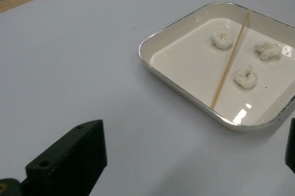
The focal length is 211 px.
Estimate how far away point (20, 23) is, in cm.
28.2
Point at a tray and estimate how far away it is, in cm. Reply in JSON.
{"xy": [279, 113], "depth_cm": 16.2}
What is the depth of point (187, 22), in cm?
24.9
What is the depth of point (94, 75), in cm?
21.9
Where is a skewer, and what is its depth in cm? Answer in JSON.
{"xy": [230, 60], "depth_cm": 22.2}
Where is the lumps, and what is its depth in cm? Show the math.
Position in the image: (247, 76)
Endpoints: (240, 69), (252, 87)
Apparent size = sqrt((252 - 240)^2 + (87 - 69)^2) = 22 px
Actual size ≈ 2.0 cm
Distance = focal length * actual size / apparent size = 211 * 2.0 / 22 = 19.2 cm
